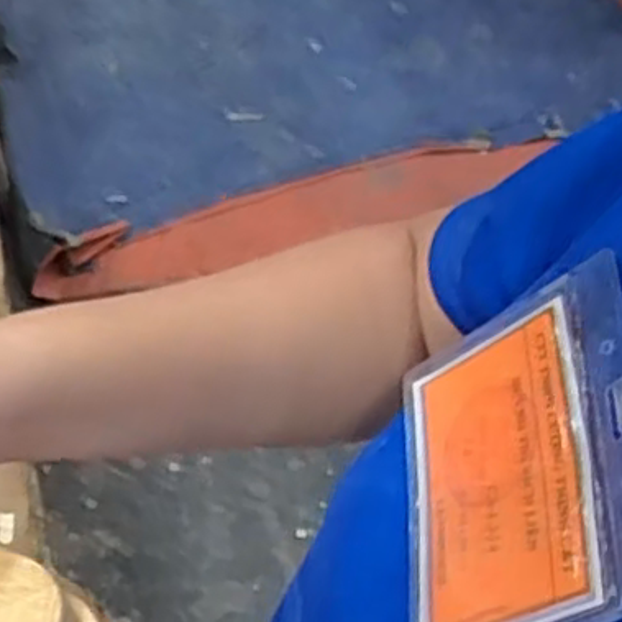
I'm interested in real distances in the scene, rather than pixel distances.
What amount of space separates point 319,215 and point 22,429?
1.642m

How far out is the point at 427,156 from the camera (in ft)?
6.519

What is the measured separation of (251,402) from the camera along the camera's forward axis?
412 millimetres

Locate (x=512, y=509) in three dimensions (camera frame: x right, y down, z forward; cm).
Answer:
(5.4, 5.3, 27.0)

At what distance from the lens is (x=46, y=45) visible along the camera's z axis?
1.956m

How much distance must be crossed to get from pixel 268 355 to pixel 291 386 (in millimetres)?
18

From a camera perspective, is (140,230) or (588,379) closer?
(588,379)

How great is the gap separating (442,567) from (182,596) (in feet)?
4.320

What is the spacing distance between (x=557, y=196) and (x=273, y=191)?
159.3cm

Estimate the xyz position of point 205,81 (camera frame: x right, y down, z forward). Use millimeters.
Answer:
(-206, -450, 1976)

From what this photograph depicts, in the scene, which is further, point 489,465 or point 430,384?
point 430,384

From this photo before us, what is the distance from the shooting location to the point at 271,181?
191.2 cm

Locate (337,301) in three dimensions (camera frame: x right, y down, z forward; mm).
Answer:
(11, -4, 436)

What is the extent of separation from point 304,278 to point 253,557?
1.175 metres

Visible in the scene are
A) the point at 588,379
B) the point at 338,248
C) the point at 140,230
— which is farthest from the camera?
the point at 140,230

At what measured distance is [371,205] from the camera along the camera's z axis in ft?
6.661

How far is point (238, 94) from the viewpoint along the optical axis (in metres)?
1.950

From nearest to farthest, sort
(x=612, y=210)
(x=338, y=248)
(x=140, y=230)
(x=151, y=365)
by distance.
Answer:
(x=612, y=210)
(x=151, y=365)
(x=338, y=248)
(x=140, y=230)

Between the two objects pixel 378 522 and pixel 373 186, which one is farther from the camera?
pixel 373 186

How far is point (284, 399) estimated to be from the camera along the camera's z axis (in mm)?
419

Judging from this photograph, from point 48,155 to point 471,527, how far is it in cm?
159.8

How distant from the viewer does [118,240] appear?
179.9cm

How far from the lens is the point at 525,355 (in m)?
0.290
